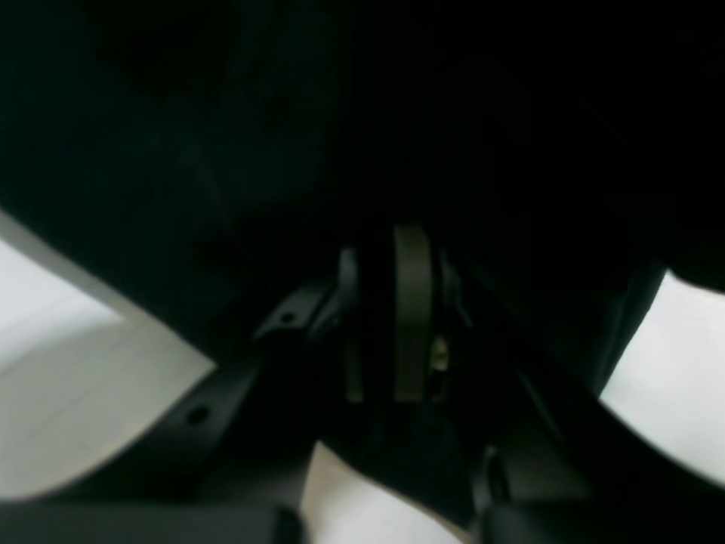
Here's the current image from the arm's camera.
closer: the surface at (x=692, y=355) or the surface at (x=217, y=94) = the surface at (x=217, y=94)
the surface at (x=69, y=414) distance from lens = 3.7 in
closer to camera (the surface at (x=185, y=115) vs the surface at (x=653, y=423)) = the surface at (x=185, y=115)
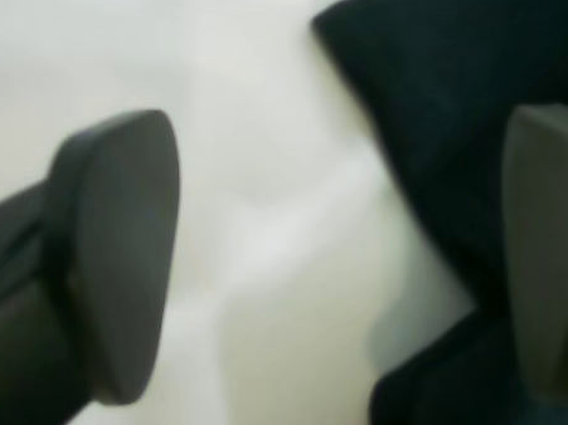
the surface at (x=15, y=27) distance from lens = 5.1 in
